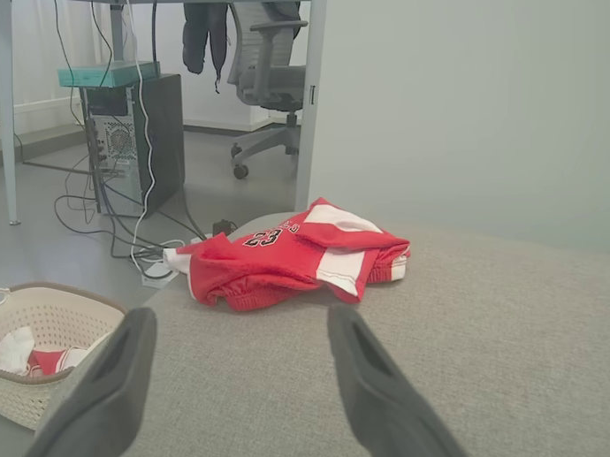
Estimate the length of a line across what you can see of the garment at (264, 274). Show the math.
Real size ≈ 19.4 cm
Opposite edges: (195, 298), (389, 233)
Apparent size = √((389 - 195)² + (298 - 233)²) = 205 px
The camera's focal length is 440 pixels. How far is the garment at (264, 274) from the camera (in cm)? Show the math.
Depth = focal length × real size / apparent size = 440 × 19.4 / 205 = 41.6 cm
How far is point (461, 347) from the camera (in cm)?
33.8
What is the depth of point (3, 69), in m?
1.309
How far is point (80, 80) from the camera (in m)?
1.242
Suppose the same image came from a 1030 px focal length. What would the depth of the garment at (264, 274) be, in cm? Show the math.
Depth = focal length × real size / apparent size = 1030 × 19.4 / 205 = 97.5 cm
